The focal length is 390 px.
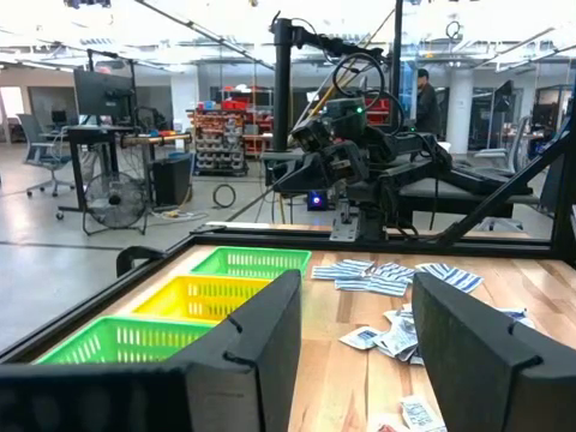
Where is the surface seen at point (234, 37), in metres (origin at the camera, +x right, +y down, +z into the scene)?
(-0.644, -2.190, 4.828)

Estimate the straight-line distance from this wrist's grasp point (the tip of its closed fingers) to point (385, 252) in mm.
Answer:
649

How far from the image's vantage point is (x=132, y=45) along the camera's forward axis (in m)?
4.906

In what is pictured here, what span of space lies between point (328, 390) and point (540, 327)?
0.922ft

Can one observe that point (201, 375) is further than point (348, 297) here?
No

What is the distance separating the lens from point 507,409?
5.8cm

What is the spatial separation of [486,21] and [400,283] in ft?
15.326

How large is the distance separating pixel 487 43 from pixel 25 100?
5.782 m

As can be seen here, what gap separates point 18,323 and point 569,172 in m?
2.453

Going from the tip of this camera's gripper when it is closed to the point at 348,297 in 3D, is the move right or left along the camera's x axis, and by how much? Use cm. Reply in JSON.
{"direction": "right", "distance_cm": 6.7}

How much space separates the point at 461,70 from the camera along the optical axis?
461.8 cm

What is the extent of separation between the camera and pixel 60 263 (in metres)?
2.861

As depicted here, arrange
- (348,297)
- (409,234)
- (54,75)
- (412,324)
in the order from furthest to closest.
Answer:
(54,75) → (409,234) → (348,297) → (412,324)

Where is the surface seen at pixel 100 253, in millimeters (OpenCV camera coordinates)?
(-1405, 284, 3061)

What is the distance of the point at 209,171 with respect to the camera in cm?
506.2

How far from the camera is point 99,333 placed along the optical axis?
393 millimetres

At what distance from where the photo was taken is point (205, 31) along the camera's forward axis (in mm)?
4728

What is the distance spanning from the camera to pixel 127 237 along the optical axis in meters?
3.470

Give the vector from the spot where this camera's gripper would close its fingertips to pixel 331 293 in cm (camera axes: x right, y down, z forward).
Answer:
(4.4, 9.4, 45.6)

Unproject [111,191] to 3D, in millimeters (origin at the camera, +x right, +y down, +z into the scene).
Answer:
(-1630, -230, 3762)

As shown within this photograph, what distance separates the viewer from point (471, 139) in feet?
15.793

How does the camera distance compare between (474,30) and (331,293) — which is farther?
(474,30)

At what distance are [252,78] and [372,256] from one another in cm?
482.3

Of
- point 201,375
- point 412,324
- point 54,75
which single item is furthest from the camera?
point 54,75

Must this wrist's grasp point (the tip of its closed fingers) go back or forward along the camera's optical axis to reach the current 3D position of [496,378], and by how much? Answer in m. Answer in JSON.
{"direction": "back", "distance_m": 0.047}

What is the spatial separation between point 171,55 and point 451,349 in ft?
18.351

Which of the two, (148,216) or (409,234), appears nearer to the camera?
(409,234)
